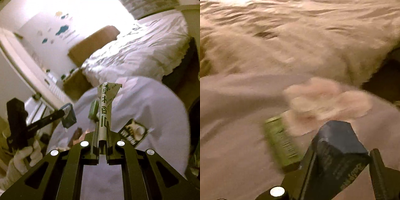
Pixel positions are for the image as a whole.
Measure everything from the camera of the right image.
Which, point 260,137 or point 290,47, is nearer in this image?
point 260,137

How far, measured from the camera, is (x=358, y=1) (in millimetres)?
1437

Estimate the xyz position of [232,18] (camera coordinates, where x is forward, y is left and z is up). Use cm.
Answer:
(97.7, 40.8, 45.6)

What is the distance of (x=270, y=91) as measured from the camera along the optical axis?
0.339m

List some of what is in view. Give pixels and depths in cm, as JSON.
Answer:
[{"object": "green packet", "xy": [281, 144], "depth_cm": 24.3}, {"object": "dark blue snack packet", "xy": [336, 169], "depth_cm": 10.5}, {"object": "bed", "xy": [274, 26], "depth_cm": 81.0}]

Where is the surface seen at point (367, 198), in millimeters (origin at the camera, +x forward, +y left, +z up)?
(208, -81, -125)

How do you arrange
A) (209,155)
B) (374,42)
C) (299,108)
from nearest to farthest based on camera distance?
1. (209,155)
2. (299,108)
3. (374,42)

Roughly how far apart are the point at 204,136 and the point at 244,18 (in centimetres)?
84.8

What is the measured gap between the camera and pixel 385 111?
332 mm

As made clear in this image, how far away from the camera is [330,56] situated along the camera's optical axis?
635mm

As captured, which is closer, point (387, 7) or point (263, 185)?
point (263, 185)

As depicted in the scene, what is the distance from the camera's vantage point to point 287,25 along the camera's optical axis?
0.771 meters

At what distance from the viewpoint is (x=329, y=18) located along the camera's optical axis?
3.685ft

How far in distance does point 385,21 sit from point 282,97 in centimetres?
117.5

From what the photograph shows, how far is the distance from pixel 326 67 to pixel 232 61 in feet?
0.977

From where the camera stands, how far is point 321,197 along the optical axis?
4.37 inches

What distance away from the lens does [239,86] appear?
1.105 ft

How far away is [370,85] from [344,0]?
79.2 centimetres
